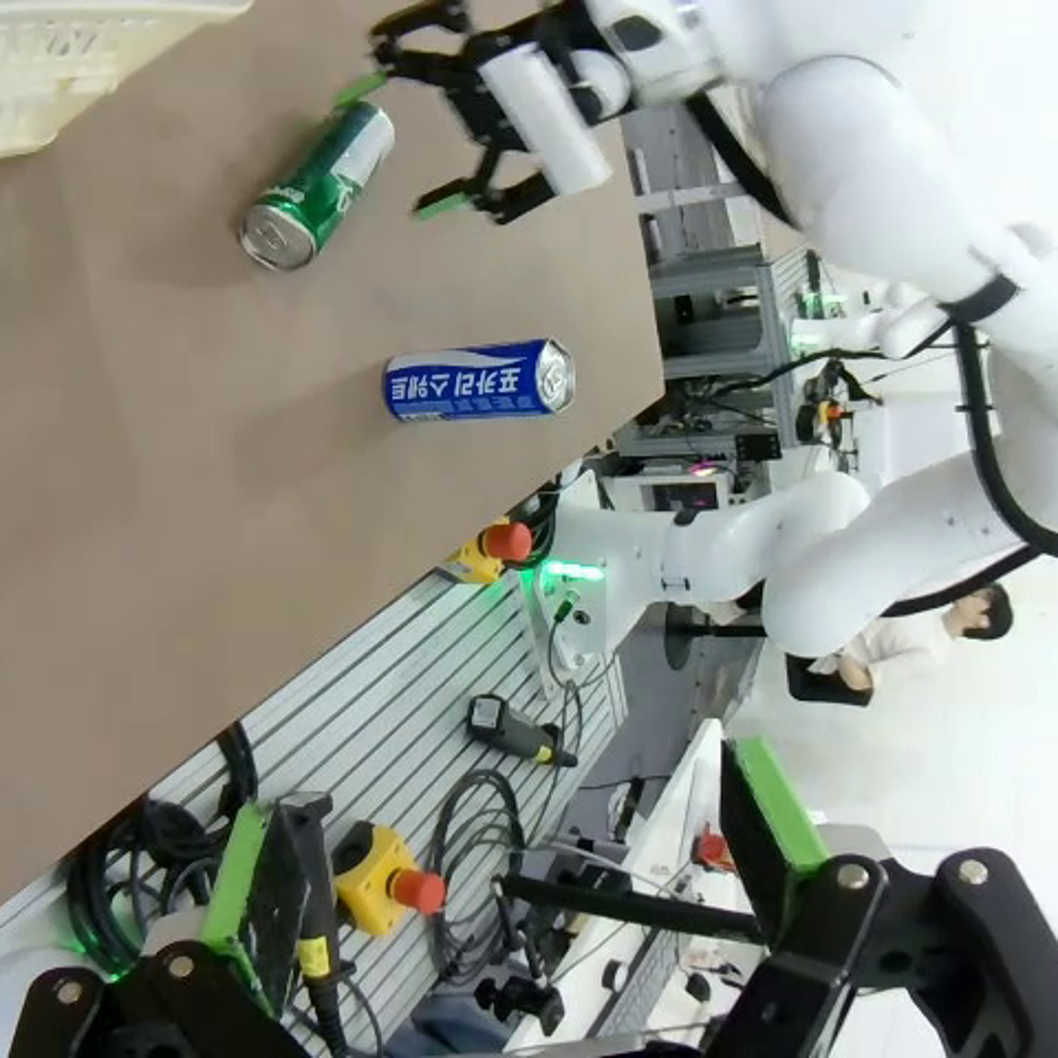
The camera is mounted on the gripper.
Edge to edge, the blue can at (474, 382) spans 0.05 meters.
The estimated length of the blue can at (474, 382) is 0.14 meters.
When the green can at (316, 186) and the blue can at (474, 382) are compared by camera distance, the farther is the blue can.
